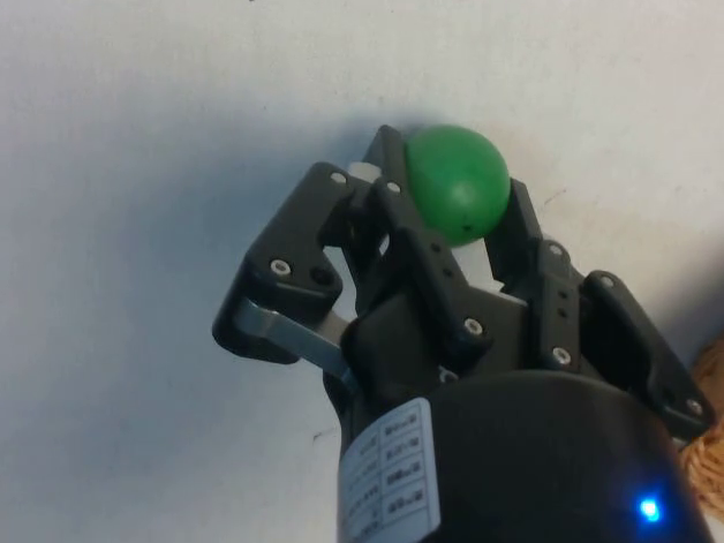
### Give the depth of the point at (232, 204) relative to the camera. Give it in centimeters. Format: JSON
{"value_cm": 28.7}

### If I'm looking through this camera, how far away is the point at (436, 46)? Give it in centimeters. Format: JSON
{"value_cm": 25.1}

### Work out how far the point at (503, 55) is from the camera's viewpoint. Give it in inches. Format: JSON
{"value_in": 10.0}

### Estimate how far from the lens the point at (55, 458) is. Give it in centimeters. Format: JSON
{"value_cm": 37.7}

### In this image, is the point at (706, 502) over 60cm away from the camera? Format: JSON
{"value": false}

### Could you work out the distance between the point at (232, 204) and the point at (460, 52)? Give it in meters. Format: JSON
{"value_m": 0.107}

